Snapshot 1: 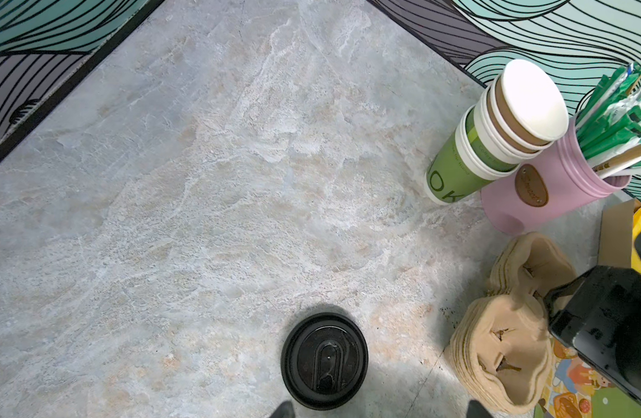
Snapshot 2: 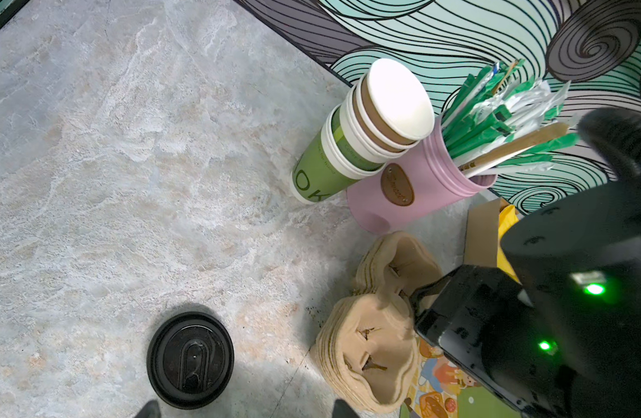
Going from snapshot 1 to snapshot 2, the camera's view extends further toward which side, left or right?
right
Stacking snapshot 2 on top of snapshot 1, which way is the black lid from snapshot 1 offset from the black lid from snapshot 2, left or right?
right
